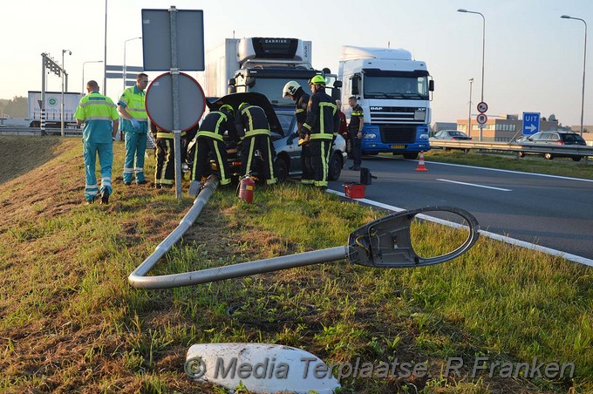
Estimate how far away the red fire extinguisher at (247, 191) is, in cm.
854.7
